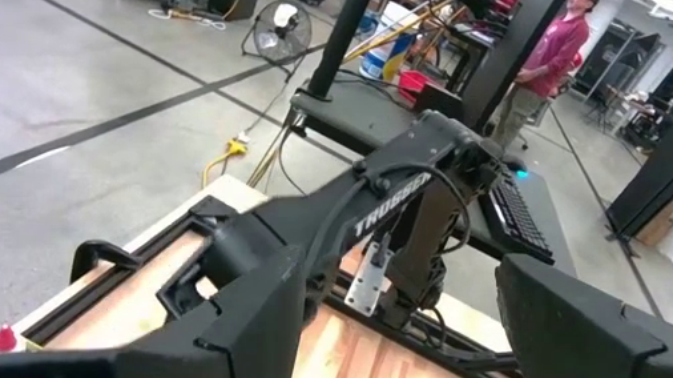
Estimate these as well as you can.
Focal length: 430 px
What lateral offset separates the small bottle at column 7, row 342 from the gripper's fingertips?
left: 320 mm
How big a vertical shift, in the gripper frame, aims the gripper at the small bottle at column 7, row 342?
down: 192 mm
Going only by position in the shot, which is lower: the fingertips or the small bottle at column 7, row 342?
the small bottle at column 7, row 342
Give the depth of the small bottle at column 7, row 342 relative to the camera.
366 mm
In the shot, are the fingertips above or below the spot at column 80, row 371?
above
